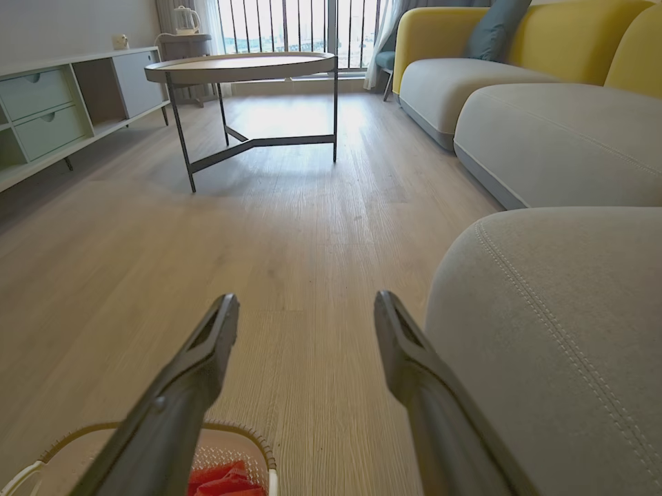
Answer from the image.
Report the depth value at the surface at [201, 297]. 0.847 meters
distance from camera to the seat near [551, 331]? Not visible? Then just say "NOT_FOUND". 0.303 meters
